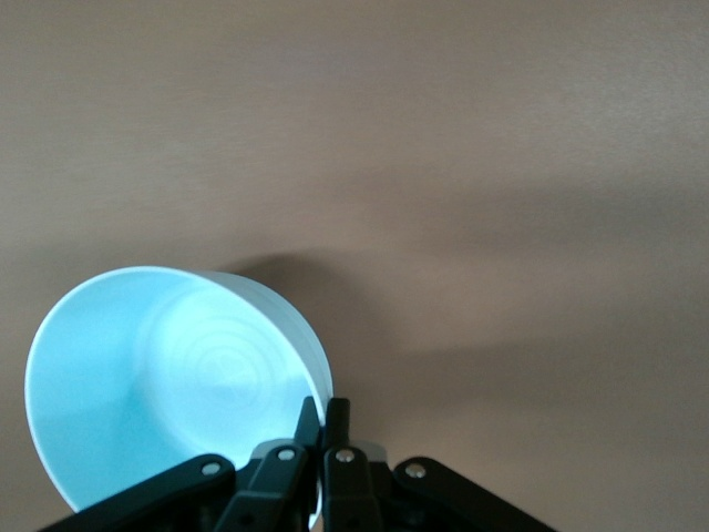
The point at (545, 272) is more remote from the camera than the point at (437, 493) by 3.9 inches.
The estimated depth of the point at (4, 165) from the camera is 8.0 inches.
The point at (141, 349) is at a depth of 7.6 inches.
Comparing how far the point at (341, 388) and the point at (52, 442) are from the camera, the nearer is the point at (52, 442).
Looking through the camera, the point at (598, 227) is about 7.6 inches away.
